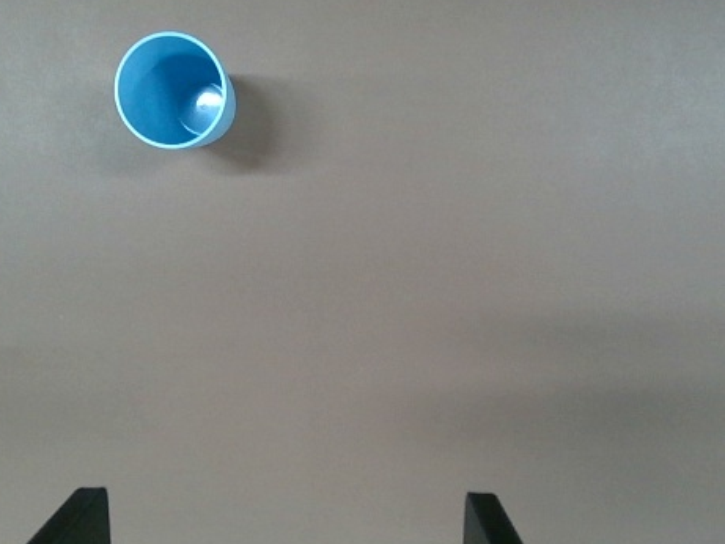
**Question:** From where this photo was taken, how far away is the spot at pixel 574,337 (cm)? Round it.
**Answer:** That's 56 cm.

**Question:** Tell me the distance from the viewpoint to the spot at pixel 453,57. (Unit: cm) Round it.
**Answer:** Around 52 cm.

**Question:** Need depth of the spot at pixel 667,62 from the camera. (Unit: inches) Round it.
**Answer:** Depth: 21 in.

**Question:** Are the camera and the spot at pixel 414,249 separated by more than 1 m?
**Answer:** nope

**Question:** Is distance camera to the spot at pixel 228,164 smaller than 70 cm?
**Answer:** yep

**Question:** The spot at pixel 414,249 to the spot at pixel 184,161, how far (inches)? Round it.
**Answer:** ~9 in

